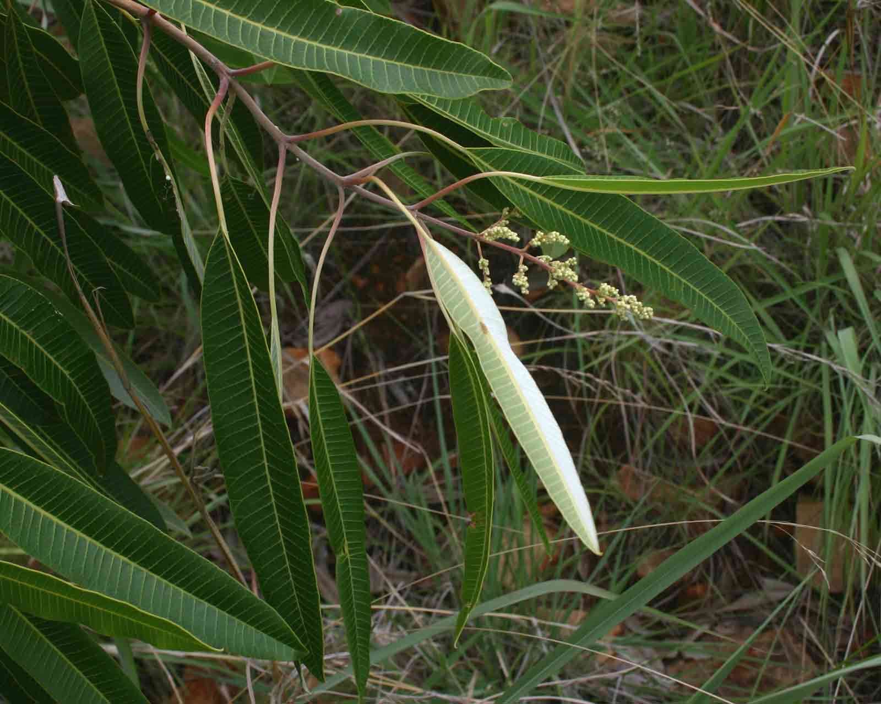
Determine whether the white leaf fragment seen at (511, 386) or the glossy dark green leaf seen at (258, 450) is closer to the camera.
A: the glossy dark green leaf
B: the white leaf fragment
B
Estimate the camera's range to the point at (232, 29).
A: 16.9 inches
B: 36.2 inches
A
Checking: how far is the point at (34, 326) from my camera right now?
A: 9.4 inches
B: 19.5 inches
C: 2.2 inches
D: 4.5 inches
B
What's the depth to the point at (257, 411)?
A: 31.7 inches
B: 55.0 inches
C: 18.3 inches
C
